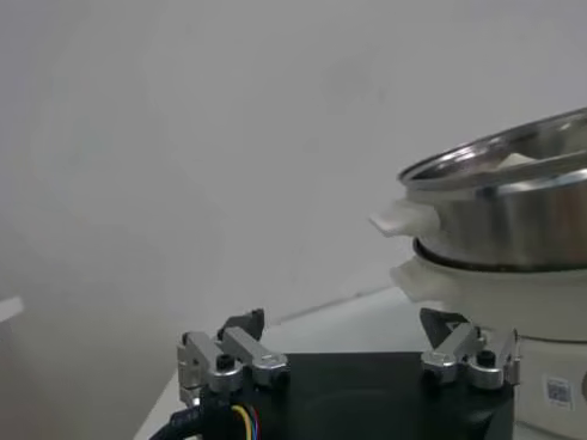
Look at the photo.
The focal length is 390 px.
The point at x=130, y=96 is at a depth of 65.8 centimeters.
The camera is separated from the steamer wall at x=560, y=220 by 23.3 centimeters.
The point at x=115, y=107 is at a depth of 66.2 centimeters.
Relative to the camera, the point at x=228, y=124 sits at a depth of 66.2 centimeters.
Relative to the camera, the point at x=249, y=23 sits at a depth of 63.2 centimeters.
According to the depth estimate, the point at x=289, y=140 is 66.4 centimeters from the camera.
